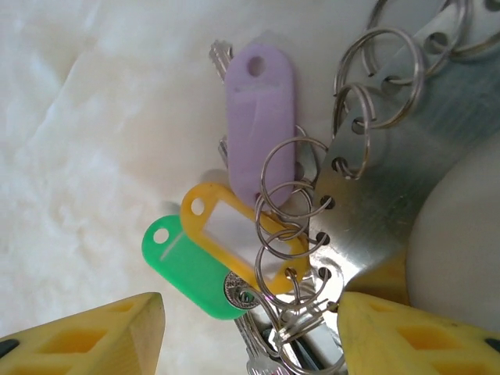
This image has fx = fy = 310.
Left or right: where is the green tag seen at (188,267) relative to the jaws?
Left

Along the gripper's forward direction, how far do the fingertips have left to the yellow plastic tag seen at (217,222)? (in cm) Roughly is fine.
2 centimetres

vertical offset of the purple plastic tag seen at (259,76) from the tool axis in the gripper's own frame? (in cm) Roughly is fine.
Up 6 centimetres

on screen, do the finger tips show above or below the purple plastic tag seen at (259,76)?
Below

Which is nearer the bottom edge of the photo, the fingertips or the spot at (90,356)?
The spot at (90,356)

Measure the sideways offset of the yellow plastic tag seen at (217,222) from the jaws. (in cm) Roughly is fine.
1 centimetre left

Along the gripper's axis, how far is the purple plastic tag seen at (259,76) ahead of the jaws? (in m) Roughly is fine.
0.03 metres

